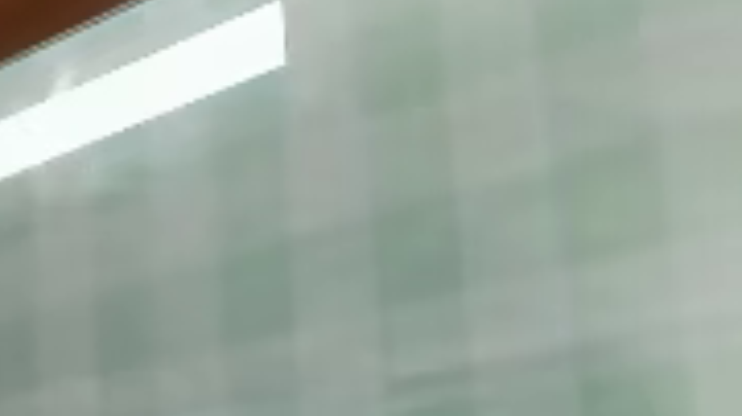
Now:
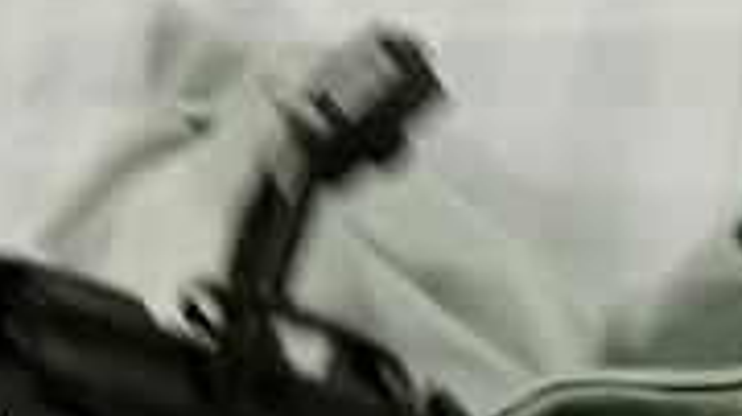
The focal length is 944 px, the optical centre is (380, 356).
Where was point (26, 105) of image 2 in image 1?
out of view
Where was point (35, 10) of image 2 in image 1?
out of view
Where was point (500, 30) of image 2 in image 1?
out of view
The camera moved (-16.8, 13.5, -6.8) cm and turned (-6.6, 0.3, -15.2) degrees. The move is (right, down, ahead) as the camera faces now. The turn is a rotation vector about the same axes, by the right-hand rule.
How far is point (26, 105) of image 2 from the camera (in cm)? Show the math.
Same point in image 1: out of view, so can't triangulate
Depth ≈ 67.3 cm
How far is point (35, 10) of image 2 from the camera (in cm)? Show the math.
Same point in image 1: out of view, so can't triangulate
Depth ≈ 68.3 cm
